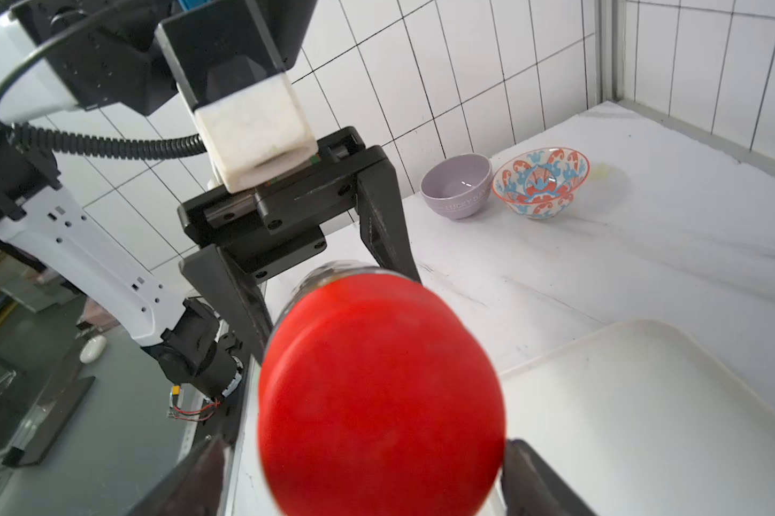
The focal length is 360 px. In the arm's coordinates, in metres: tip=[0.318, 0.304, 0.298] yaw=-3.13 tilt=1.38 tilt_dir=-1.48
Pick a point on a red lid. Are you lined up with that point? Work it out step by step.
Red lid: pixel (381, 411)
Spot straight below the gripper: (362, 459)
Gap right in the image ≈ 0.012 m
Gap up in the image ≈ 0.001 m
Image right, in the arm's axes = (cos(yaw), sin(yaw)) = (cos(-3.13), sin(-3.13)) = (-1.000, -0.012)
Image up, in the arm's axes = (-sin(yaw), cos(yaw)) = (0.012, -1.000)
Move = gap right × image right + gap up × image up = 0.012 × (-1.000, -0.012) + 0.001 × (0.012, -1.000) = (-0.012, -0.001) m
Target = tip + move = (0.318, 0.304) + (-0.012, -0.001) = (0.306, 0.303) m
Distance to move = √((-0.012)² + (-0.001)²) = 0.012 m
Lined up (within 0.02 m)? 0.012 < 0.02, so yes
